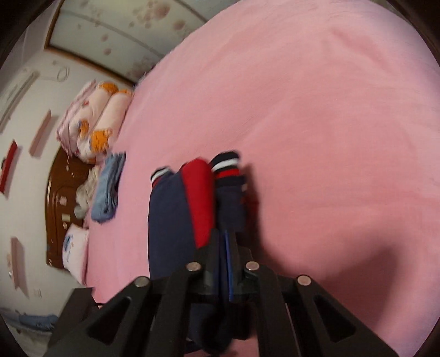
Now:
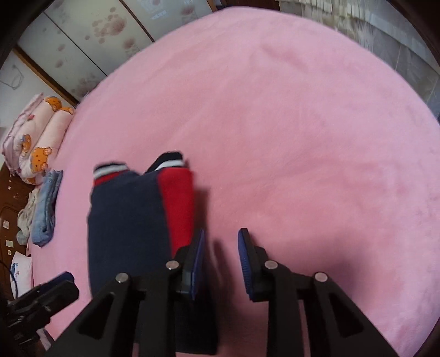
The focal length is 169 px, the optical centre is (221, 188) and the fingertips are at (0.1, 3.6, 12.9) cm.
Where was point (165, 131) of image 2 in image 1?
[239, 126]
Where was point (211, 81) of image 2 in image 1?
[285, 70]
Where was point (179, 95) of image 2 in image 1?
[250, 84]
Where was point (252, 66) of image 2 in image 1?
[325, 54]
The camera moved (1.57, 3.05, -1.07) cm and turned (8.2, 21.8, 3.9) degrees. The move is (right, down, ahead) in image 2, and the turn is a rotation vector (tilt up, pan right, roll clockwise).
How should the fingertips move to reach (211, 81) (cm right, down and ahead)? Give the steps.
Match in image 1: (285, 70)
Lens distortion: too large to triangulate
Depth ≈ 22.4 cm
Right of the camera ≈ -1.5 cm
Down from the camera ≈ -16.7 cm
From the fingertips = (right, down, depth) − fingertips = (-1.5, -16.7, 22.4) − (0.1, 3.6, 12.9) = (-1.6, -20.3, 9.5) cm
Between the fingers? no
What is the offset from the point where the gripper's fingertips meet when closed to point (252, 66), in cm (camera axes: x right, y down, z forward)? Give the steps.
Match in image 1: (325, 54)
Lens distortion: too large to triangulate
Depth ≈ 20.5 cm
Right of the camera ≈ 4.7 cm
Down from the camera ≈ -18.8 cm
From the fingertips = (right, down, depth) − fingertips = (4.7, -18.8, 20.5) − (0.1, 3.6, 12.9) = (4.6, -22.4, 7.6) cm
Between the fingers? no
